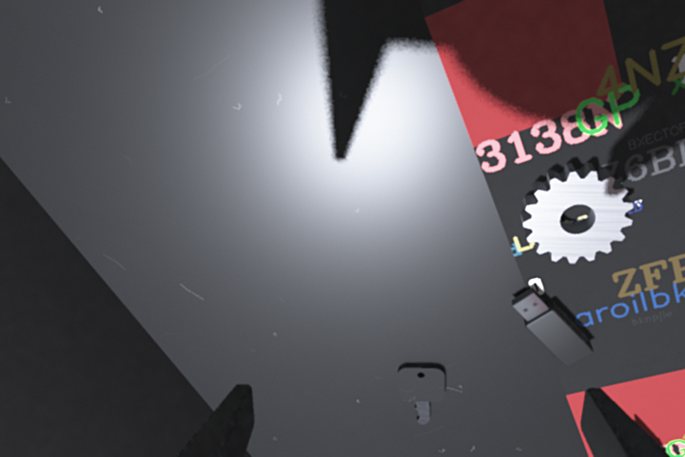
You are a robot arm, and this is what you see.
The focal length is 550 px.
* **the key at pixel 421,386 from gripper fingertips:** 140 mm
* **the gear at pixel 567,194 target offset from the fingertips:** right by 63 mm; up by 38 mm; forward by 83 mm
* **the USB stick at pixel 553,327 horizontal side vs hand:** right
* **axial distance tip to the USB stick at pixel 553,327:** 96 mm
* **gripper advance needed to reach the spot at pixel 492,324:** 110 mm
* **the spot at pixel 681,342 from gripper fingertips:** 172 mm
